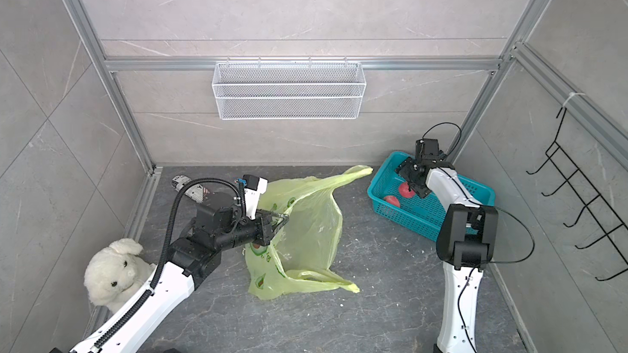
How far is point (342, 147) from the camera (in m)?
1.21
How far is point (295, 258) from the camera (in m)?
0.92
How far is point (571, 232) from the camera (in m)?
0.72
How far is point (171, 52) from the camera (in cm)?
91.7
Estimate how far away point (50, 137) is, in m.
0.75
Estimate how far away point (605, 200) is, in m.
0.66
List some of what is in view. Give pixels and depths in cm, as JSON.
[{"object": "white wire mesh basket", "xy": [242, 93], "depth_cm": 90.1}]
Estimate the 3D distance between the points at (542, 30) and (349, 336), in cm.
96.0
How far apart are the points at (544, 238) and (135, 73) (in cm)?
126.5
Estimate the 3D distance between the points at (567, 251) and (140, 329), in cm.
95.6
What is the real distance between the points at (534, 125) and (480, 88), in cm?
22.2
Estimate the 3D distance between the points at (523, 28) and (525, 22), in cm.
1.5
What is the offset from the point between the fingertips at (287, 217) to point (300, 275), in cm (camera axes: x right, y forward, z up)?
3.1, 0.6, -13.7
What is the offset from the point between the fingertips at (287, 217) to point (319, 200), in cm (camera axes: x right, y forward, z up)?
9.0, 12.7, 3.7
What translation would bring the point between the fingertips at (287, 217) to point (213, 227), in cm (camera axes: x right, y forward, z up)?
-13.5, -16.1, -0.5
